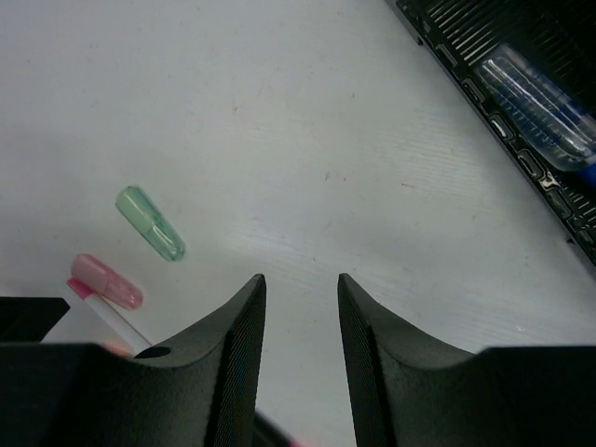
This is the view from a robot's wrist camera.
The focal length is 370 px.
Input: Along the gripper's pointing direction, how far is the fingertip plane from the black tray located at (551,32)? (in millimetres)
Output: Approx. 168 mm.
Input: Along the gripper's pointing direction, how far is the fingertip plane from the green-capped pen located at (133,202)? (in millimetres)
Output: Approx. 159 mm.
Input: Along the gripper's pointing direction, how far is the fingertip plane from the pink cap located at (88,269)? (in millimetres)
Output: Approx. 119 mm.
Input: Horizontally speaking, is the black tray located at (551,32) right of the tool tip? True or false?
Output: True.
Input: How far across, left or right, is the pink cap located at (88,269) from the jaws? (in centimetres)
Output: Roughly 21.6 cm left.
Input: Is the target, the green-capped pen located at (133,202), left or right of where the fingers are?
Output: I'd say left.
